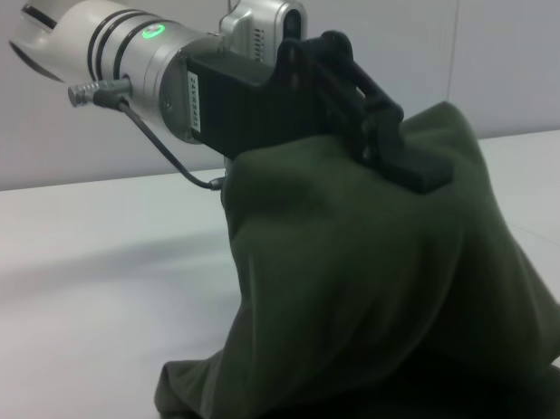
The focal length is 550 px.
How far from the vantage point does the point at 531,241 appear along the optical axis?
0.565 metres

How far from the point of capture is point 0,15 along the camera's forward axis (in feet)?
2.212

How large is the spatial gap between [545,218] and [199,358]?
44.6 cm

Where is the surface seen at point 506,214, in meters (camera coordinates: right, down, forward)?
(0.266, 0.005, 0.645)

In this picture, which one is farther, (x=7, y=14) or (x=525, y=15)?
(x=525, y=15)

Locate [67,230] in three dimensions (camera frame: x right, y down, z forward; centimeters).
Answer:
(-23.1, 2.3, 60.3)

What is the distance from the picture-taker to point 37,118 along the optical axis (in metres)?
0.732

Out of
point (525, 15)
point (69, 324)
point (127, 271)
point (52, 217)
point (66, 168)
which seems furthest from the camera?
point (525, 15)

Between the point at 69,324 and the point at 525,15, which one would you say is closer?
the point at 69,324

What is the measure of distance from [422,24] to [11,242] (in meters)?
0.692

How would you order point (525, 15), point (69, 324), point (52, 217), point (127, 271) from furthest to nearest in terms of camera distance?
point (525, 15), point (52, 217), point (127, 271), point (69, 324)

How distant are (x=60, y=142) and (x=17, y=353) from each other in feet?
1.405

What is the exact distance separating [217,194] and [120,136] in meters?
0.175

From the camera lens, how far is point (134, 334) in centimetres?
41.0

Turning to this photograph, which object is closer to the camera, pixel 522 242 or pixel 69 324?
pixel 69 324

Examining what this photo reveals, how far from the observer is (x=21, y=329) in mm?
417

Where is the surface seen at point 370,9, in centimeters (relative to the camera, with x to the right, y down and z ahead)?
(14.0, -31.0, 85.6)

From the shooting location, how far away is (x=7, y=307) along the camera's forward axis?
17.70 inches

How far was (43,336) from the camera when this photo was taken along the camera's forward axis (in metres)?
0.409

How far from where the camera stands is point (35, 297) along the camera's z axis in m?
0.464

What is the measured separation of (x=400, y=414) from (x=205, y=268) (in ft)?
0.856

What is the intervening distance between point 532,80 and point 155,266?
0.829 m

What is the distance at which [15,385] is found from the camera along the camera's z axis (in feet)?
1.167
